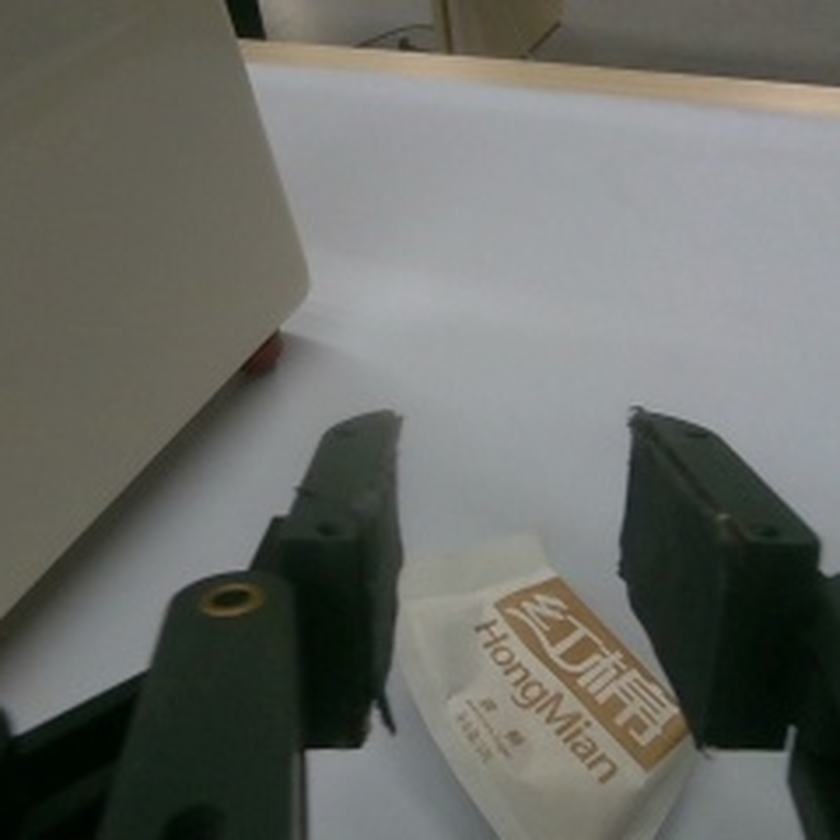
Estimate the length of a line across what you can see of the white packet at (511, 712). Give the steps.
Real size ≈ 3.7 cm
Opposite edges: (448, 757), (617, 639)
Size in the image = √((617 - 448)² + (757 - 639)²) = 206 px
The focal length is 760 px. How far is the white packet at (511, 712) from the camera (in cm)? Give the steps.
Depth = focal length · real size / size in the image = 760 · 3.7 / 206 = 13.7 cm
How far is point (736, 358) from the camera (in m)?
0.206
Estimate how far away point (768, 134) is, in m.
0.282
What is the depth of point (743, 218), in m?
0.248
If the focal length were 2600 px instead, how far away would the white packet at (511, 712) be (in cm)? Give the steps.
Depth = focal length · real size / size in the image = 2600 · 3.7 / 206 = 46.7 cm
